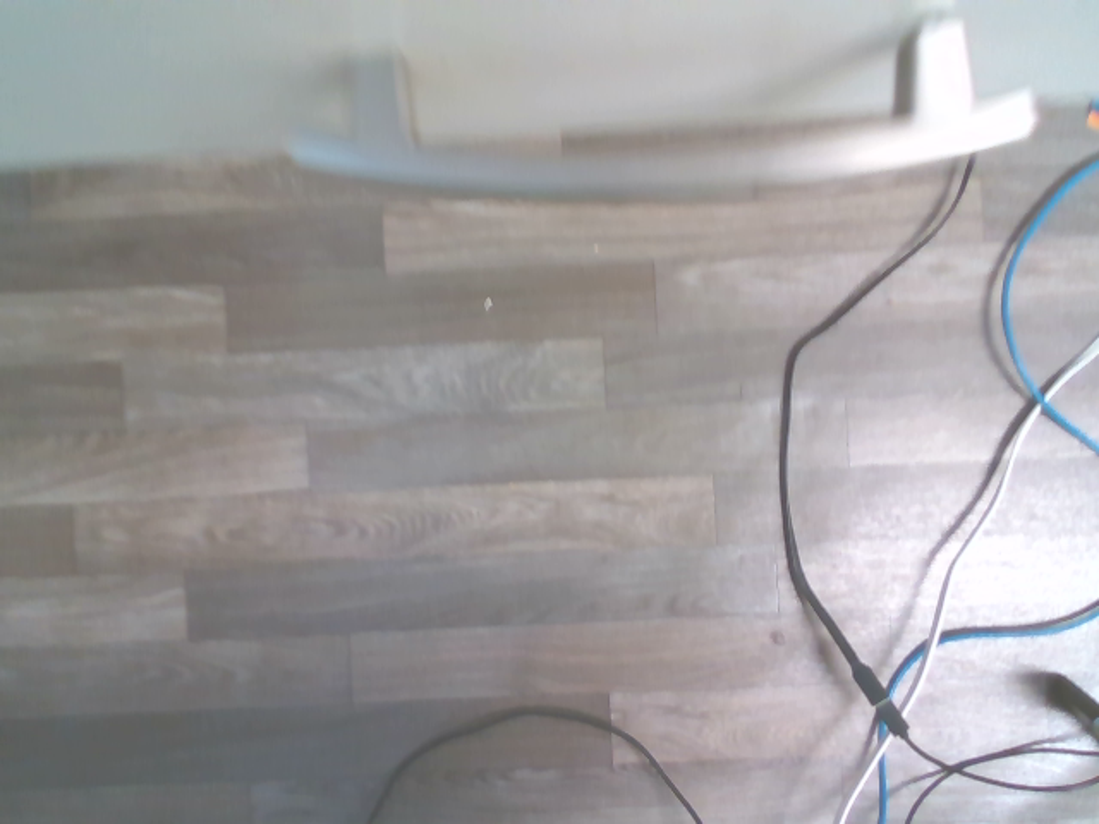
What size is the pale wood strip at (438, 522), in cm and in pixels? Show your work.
True size ~ 59.4 cm
Edge pixels: (76, 538), (712, 510)
Apparent size = sqrt((712 - 76)**2 + (538 - 510)**2) = 637 px
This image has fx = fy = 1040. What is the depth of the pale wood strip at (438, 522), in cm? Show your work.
Depth = focal length * true size / apparent size = 1040 * 59.4 / 637 = 97.0 cm
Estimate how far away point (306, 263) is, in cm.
96.6
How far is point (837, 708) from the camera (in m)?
0.965
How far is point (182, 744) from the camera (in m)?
0.985
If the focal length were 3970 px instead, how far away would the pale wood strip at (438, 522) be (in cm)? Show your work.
Depth = focal length * true size / apparent size = 3970 * 59.4 / 637 = 370.2 cm
